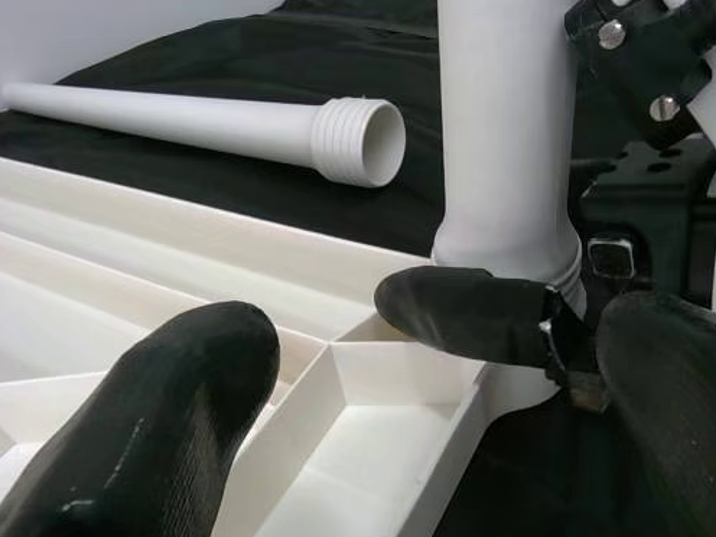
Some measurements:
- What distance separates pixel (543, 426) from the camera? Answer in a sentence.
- It's 0.189 m away.
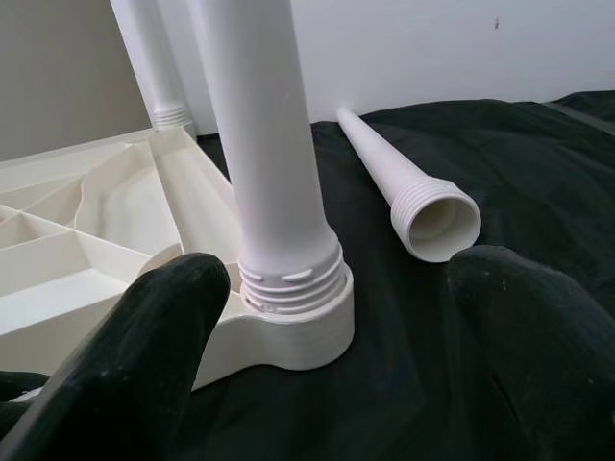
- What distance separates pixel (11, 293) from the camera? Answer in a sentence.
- It's 0.272 m away.
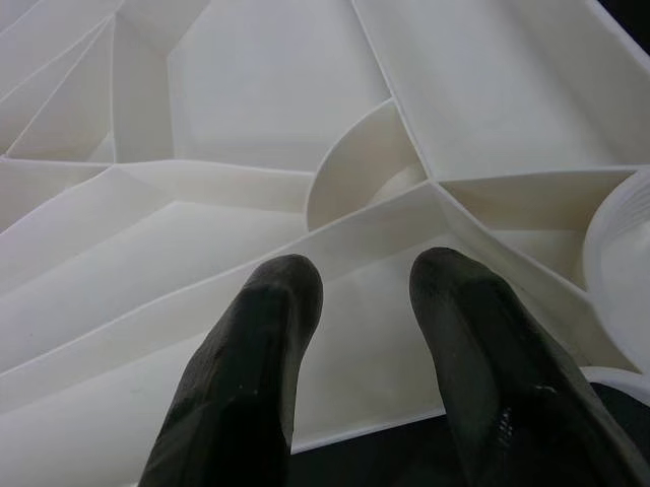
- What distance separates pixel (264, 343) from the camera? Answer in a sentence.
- It's 0.064 m away.
